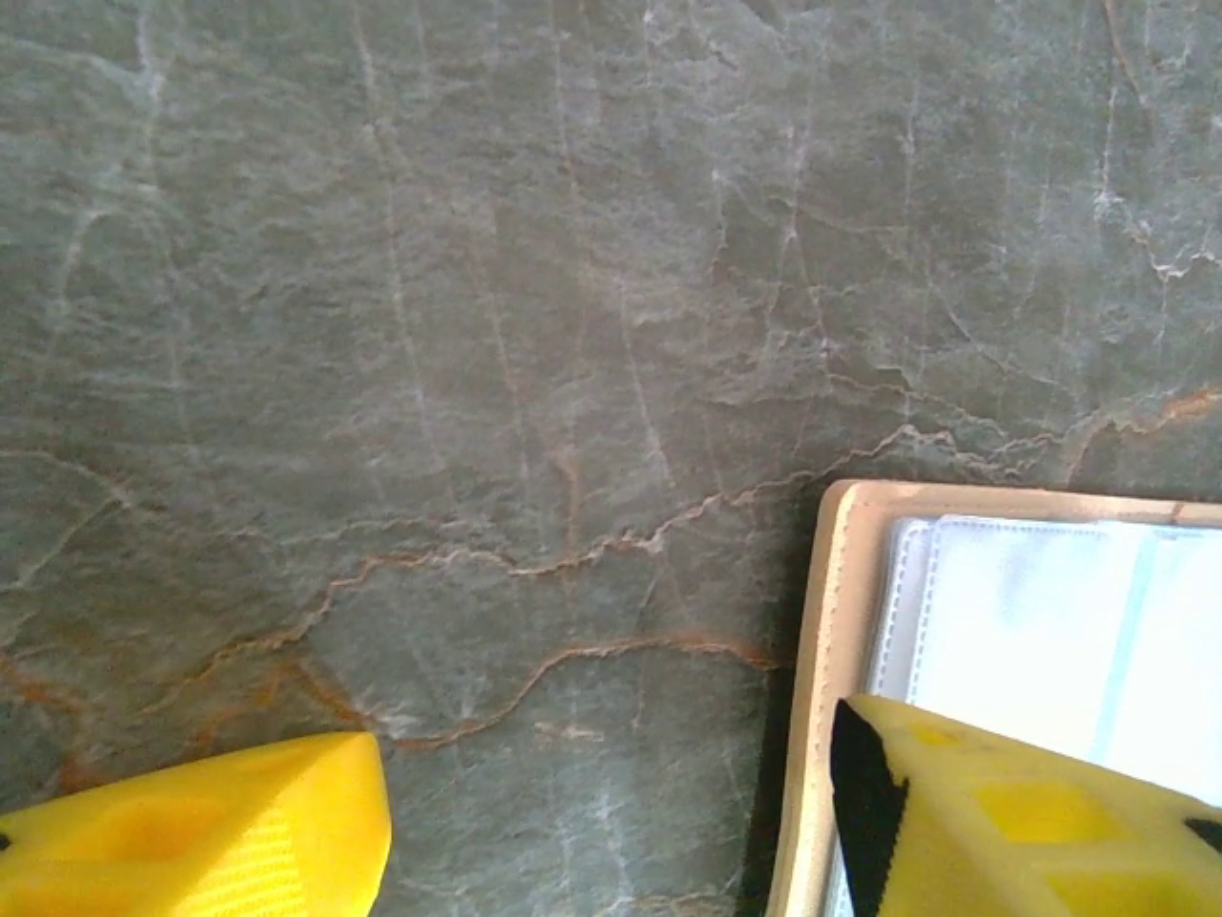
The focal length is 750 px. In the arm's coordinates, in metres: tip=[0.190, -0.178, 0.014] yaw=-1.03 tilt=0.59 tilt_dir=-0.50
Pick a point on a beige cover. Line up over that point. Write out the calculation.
Beige cover: pixel (860, 511)
Spot straight below the gripper: (577, 706)
Gap right in the image ~ 0.042 m
Gap up in the image ~ 0.024 m
Image right, in the arm's axes = (cos(yaw), sin(yaw)) = (cos(-1.03), sin(-1.03)) = (0.515, -0.857)
Image up, in the arm's axes = (-sin(yaw), cos(yaw)) = (0.857, 0.515)
Move = gap right * image right + gap up * image up = 0.042 * (0.515, -0.857) + 0.024 * (0.857, 0.515) = (0.042, -0.024) m
Target = tip + move = (0.190, -0.178) + (0.042, -0.024) = (0.232, -0.202) m
Distance to move = sqrt(0.042**2 + (-0.024)**2) = 0.048 m
Lined up before moving (within 0.02 m)? 0.048 >= 0.02, so no
